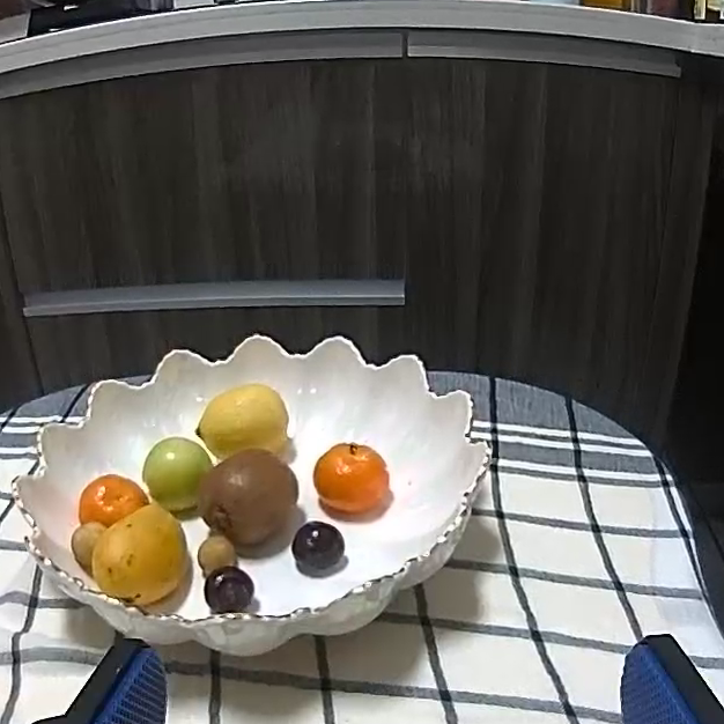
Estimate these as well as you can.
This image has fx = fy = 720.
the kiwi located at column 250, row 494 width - 57 mm
